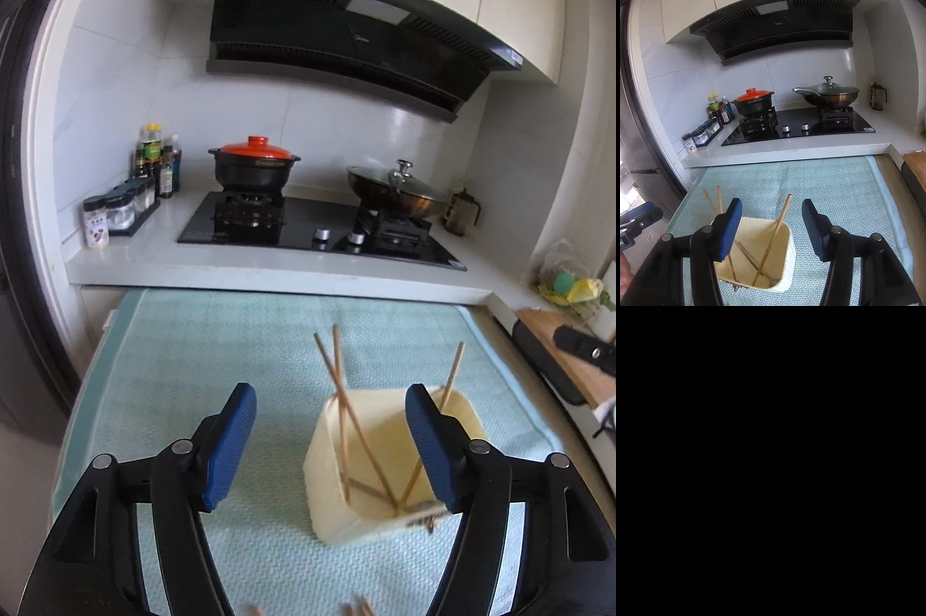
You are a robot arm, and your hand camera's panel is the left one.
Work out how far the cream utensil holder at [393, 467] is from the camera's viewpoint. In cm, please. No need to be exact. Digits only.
31

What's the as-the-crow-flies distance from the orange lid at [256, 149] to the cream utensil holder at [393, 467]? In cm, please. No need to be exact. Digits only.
72

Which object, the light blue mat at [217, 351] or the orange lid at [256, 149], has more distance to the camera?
orange lid

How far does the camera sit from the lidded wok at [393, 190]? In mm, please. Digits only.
662

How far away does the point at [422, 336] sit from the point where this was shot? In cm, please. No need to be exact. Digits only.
56

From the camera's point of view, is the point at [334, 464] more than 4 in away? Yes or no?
yes

